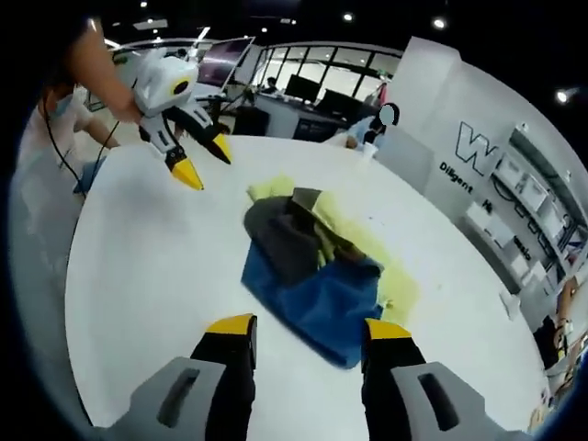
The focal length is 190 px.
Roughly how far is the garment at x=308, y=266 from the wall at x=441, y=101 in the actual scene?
About 274.5 cm

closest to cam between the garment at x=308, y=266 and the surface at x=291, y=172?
The garment at x=308, y=266

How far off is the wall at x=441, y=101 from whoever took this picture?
About 159.2 cm

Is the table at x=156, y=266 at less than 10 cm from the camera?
No

